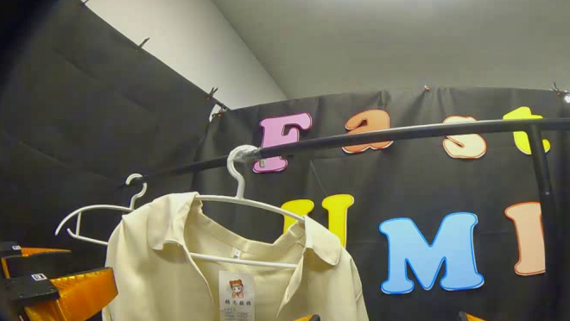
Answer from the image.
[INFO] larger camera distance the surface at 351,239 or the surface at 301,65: surface at 301,65
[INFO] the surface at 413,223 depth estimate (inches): 33.0
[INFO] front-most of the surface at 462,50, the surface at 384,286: surface at 384,286
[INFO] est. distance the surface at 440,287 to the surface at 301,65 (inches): 111.9
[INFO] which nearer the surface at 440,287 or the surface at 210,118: surface at 440,287
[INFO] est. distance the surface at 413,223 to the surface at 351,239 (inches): 8.9
